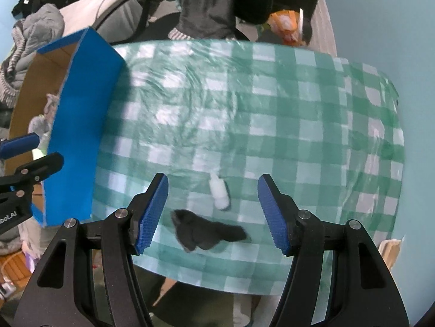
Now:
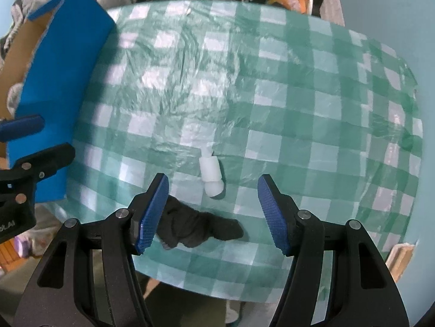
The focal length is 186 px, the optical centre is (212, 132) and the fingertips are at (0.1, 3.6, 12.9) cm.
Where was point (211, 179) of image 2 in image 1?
[219, 196]
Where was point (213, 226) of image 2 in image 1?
[222, 232]
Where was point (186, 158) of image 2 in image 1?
[199, 181]
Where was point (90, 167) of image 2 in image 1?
[114, 190]
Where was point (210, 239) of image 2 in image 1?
[221, 242]
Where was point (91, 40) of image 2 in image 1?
[105, 79]
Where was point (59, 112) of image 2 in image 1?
[83, 145]
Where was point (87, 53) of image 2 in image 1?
[103, 91]
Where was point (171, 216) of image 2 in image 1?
[190, 225]
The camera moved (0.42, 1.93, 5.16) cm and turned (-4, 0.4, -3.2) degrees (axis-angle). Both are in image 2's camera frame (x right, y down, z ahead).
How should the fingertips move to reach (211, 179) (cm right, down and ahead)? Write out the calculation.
In image 1: (219, 196)
Lens distortion: small
Corrected for the turn = (219, 196) rotated by (4, -0.4, 3.2) degrees = (214, 182)
Disparity in x = 214 - 211 = 3 px, too small to triangulate
Estimated depth ≈ 17.2 cm
Right of the camera ≈ -0.1 cm
Down from the camera ≈ 4.5 cm
Offset = (right, down, depth) - fingertips = (-0.1, 4.5, 17.2) - (0.1, 3.6, 12.9) = (-0.2, 0.9, 4.3) cm
Between the fingers? no
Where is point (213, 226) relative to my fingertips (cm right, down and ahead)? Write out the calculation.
In image 1: (222, 232)
Lens distortion: too large to triangulate
Estimated depth ≈ 15.2 cm
Right of the camera ≈ 0.1 cm
Down from the camera ≈ 8.5 cm
Offset = (right, down, depth) - fingertips = (0.1, 8.5, 15.2) - (0.1, 3.6, 12.9) = (0.0, 4.9, 2.3) cm
Between the fingers? no
